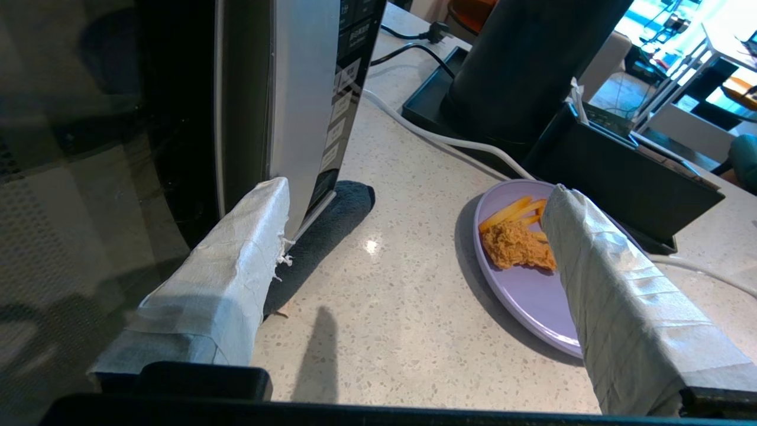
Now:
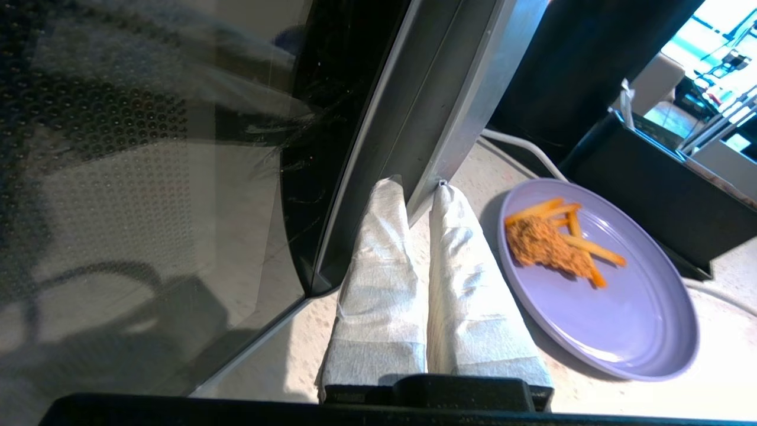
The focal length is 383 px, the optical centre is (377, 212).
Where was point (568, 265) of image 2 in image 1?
[544, 263]
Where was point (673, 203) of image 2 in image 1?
[633, 187]
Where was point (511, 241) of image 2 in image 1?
[488, 247]
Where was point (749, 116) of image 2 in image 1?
[694, 77]
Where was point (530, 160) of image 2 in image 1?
[496, 162]
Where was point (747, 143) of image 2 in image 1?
[696, 102]
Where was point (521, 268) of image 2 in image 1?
[499, 271]
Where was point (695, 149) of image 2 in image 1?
[650, 114]
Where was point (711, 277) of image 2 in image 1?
[675, 250]
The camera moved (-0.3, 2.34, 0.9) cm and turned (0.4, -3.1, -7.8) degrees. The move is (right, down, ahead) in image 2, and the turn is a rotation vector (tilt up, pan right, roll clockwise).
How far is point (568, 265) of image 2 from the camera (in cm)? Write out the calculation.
Match in image 1: (544, 263)
Lens distortion: small
Without the rotation = (544, 263) rotated by (-0.4, 3.1, 7.8) degrees = (560, 291)
Disparity in y = 291 - 265 = 26 px
Pixels from centre = 291 - 212 = 79 px
Depth = (focal length × move down - pixels from centre × move ahead) / disparity = (383 × 2.34 - 79 × 0.9) / 26 = (896.22 - 71.1) / 26 = 825.12 / 26 = 31.7 cm
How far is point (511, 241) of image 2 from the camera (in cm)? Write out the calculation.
Match in image 1: (488, 247)
Lens distortion: small
Without the rotation = (488, 247) rotated by (-0.4, 3.1, 7.8) degrees = (505, 267)
Disparity in y = 267 - 241 = 26 px
Pixels from centre = 267 - 212 = 55 px
Depth = (focal length × move down - pixels from centre × move ahead) / disparity = (383 × 2.34 - 55 × 0.9) / 26 = (896.22 - 49.5) / 26 = 846.72 / 26 = 32.6 cm
